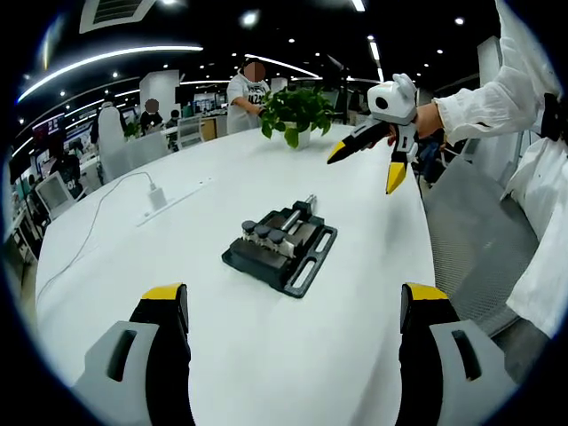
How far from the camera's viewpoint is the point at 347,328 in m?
0.177

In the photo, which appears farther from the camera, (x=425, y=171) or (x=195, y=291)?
(x=425, y=171)

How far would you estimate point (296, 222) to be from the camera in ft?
1.010

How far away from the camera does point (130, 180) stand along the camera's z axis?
616 millimetres

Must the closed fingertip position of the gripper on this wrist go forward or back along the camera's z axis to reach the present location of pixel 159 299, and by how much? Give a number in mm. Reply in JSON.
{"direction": "back", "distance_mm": 43}

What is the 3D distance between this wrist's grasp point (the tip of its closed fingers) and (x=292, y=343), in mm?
101

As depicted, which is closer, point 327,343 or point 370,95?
point 327,343

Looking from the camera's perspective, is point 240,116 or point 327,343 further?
point 240,116

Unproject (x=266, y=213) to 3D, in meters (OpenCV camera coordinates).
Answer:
(-0.050, 0.012, 0.394)

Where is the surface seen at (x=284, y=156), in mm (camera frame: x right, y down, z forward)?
(-24, -214, 762)

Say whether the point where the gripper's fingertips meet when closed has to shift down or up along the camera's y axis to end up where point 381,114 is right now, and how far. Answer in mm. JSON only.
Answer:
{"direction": "up", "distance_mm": 217}

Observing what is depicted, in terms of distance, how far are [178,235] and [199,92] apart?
620.2cm

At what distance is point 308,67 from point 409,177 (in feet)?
19.331

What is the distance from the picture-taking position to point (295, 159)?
0.732 metres

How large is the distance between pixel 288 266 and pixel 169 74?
6.615 m

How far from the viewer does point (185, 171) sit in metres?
0.644

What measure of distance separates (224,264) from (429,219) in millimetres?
445

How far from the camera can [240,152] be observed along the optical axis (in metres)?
0.849

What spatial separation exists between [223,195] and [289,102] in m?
0.510

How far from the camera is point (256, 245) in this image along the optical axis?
239 mm

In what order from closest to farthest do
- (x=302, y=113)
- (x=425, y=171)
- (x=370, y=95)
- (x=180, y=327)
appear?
(x=180, y=327) → (x=370, y=95) → (x=302, y=113) → (x=425, y=171)

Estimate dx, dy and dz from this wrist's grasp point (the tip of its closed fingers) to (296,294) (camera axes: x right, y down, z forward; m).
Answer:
(0.005, 0.049, 0.102)

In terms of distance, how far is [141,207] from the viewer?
0.413 meters

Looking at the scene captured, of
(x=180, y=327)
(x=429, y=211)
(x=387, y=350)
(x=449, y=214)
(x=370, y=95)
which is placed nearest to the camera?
(x=180, y=327)

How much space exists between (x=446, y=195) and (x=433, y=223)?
7.4 centimetres

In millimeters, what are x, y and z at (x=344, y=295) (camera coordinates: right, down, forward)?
(71, 115, 219)

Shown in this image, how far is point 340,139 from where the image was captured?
1092mm
